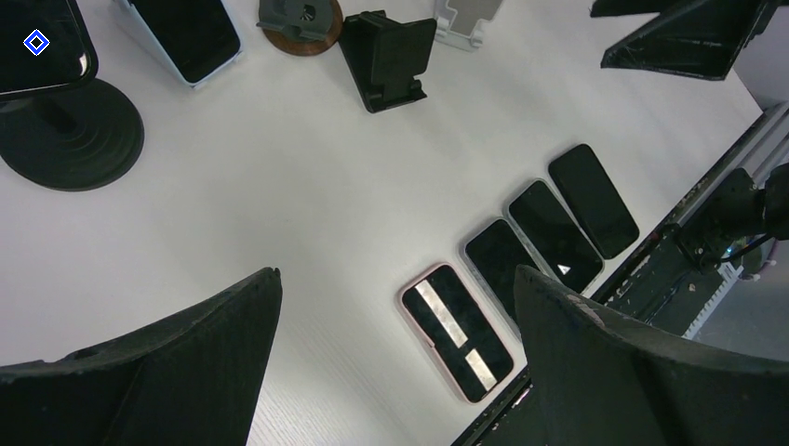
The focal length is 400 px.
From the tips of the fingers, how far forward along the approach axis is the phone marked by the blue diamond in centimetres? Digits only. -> 8.1
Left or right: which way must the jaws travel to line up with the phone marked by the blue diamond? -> left
